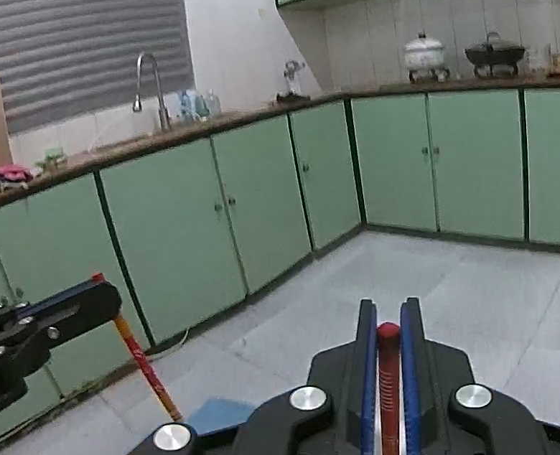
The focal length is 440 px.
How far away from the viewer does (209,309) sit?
179.0 cm

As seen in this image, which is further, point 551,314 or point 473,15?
point 473,15

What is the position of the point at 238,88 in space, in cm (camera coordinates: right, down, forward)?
(-25.9, -77.2, 241.4)

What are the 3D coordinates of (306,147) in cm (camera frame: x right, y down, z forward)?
(12.1, -38.1, 209.1)

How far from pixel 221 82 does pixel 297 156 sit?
68.6 cm

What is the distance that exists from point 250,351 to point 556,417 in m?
1.06

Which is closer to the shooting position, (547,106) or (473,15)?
(547,106)

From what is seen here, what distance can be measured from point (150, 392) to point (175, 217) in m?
0.65

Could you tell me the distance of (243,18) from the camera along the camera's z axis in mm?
2362

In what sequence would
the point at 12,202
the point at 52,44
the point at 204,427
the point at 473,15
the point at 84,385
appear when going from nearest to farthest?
the point at 204,427
the point at 12,202
the point at 84,385
the point at 52,44
the point at 473,15

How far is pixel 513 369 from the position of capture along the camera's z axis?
114.9 cm

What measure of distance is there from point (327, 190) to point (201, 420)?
5.778 ft

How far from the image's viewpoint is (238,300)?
6.180 ft

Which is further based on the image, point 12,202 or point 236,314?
point 236,314

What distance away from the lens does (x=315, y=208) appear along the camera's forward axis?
2.18 metres

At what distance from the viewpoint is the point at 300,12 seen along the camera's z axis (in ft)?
8.69

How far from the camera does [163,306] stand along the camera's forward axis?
1653 millimetres

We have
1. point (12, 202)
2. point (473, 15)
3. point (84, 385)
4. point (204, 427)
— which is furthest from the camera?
point (473, 15)

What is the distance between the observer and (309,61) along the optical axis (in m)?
2.76

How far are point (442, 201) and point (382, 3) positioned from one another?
4.401 ft

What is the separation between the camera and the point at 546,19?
177.6cm

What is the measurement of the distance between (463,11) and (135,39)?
1.76 metres

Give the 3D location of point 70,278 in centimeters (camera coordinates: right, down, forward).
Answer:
(-73.0, 18.0, 139.6)
